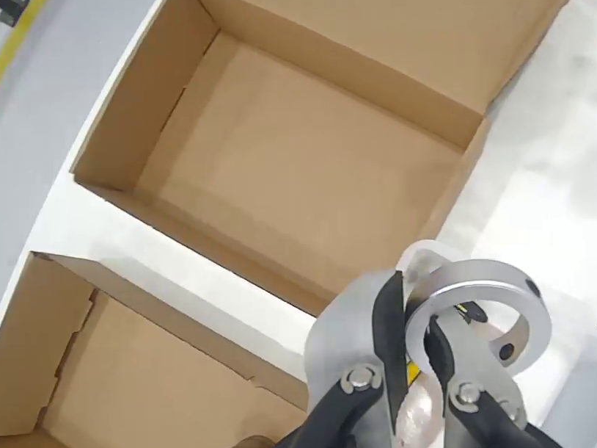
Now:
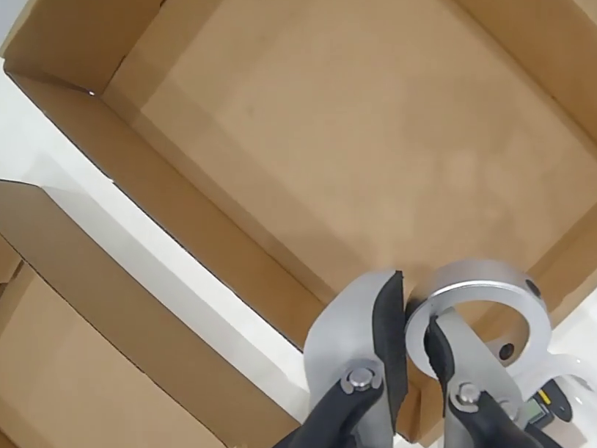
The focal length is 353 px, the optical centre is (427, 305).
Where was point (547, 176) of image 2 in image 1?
[419, 165]
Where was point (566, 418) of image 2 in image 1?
[482, 319]
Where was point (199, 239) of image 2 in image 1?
[208, 251]
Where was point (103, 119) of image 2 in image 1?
[137, 203]
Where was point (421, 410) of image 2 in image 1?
hidden
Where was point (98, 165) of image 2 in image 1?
[142, 219]
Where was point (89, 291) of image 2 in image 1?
[142, 305]
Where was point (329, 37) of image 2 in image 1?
[266, 124]
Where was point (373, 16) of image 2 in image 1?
[289, 105]
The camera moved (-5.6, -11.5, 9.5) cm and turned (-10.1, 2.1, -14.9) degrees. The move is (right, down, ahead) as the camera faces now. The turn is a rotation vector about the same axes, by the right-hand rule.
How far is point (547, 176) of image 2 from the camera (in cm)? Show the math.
In image 1: (419, 165)
Lens distortion: small
Without the rotation = (419, 165) rotated by (10.1, -2.1, 14.9) degrees = (453, 89)
Disparity in x = 453 - 547 = -94 px
Pixels from centre = 453 - 427 = 26 px
Depth = (focal length * move right - pixels from centre * move ahead) / disparity = (353 * (-5.6) - 26 * 9.5) / (-94) = (-1976.8 - 247) / (-94) = -2223.8 / (-94) = 23.7 cm
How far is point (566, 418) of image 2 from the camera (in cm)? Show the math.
In image 1: (482, 319)
Lens distortion: small
Without the rotation = (482, 319) rotated by (10.1, -2.1, 14.9) degrees = (472, 269)
Disparity in y = 269 - 418 = -149 px
Pixels from centre = 269 - 305 = -36 px
Depth = (focal length * move down - pixels from centre * move ahead) / disparity = (353 * (-11.5) - (-36) * 9.5) / (-149) = (-4059.5 - (-342)) / (-149) = -3717.5 / (-149) = 24.9 cm
